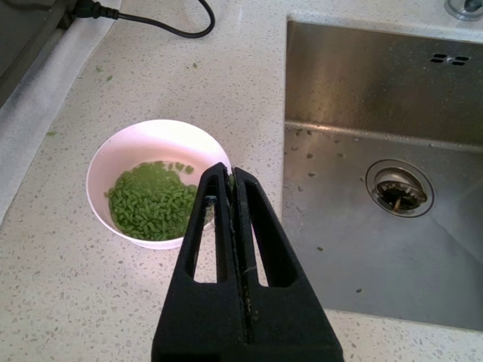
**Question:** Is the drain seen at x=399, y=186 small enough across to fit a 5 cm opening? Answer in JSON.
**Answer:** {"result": false}

